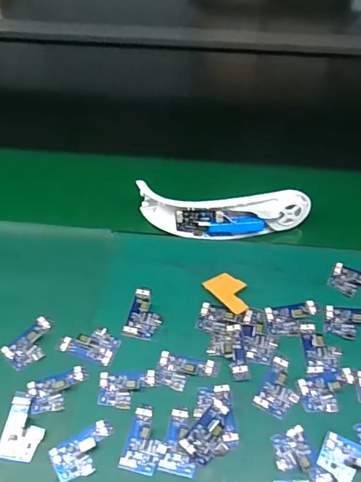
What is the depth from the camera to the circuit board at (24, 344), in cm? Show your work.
Opposite edges: (5, 359), (51, 322)
True size across the view ≈ 5.9 cm
Size in the image = √((51 − 5)² + (359 − 322)²) = 59 px
Focal length ≈ 450 px
Distance from the camera = focal length × true size / size in the image = 450 × 5.9 / 59 = 45.0 cm
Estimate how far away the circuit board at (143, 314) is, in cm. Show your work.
Opposite edges: (147, 288), (131, 337)
True size across the view ≈ 5.4 cm
Size in the image = √((147 − 131)² + (337 − 288)²) = 52 px
Distance from the camera = focal length × true size / size in the image = 450 × 5.4 / 52 = 46.7 cm
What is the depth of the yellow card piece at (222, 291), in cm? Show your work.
Opposite edges: (211, 278), (247, 310)
True size across the view ≈ 5.1 cm
Size in the image = √((247 − 211)² + (310 − 278)²) = 48 px
Distance from the camera = focal length × true size / size in the image = 450 × 5.1 / 48 = 47.8 cm
